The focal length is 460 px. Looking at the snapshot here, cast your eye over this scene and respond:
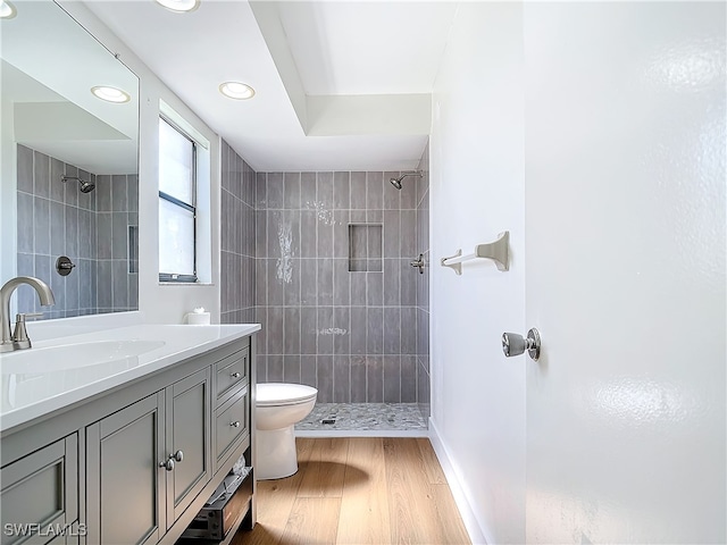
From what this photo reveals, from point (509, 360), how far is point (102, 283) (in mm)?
1426

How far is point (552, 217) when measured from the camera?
0.76 metres

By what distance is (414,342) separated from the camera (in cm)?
388

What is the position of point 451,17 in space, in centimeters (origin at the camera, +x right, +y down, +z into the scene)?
(40, -116, 210)

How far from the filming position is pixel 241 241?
3.48 m

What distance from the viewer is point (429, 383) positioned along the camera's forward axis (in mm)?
3027

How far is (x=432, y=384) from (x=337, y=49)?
204cm

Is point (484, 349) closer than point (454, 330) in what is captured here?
Yes

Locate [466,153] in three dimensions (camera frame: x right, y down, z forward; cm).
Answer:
(42, -48, 187)

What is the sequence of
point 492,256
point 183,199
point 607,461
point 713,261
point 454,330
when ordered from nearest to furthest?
point 713,261 < point 607,461 < point 492,256 < point 454,330 < point 183,199

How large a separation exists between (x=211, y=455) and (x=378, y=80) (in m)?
2.22

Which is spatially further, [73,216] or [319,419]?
[319,419]

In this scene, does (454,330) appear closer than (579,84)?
No

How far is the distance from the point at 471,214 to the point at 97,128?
1406mm

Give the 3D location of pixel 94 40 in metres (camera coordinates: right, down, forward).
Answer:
(-0.95, -0.82, 1.62)

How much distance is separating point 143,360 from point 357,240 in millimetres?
3001

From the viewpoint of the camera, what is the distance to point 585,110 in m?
0.63

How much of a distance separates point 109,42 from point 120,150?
0.39m

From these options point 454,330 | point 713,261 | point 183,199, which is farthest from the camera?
point 183,199

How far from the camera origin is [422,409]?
349cm

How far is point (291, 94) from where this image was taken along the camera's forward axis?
7.86ft

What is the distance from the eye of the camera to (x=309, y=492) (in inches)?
89.2

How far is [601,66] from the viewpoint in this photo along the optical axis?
59 centimetres
